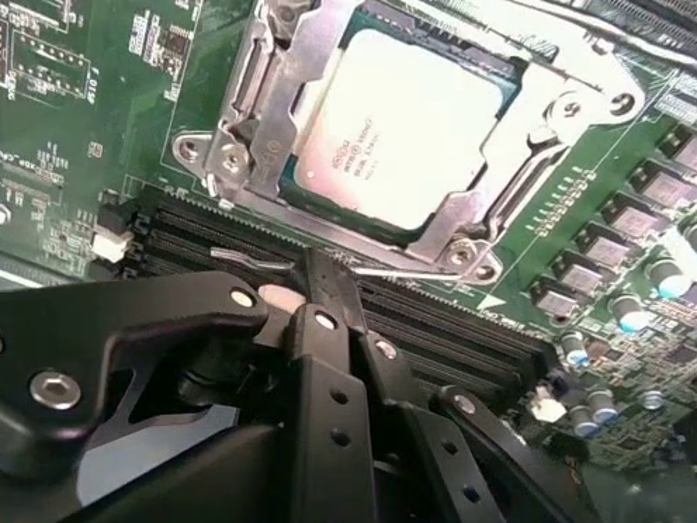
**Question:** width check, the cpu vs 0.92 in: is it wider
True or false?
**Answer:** true

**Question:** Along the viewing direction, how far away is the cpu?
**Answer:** 5.4 in

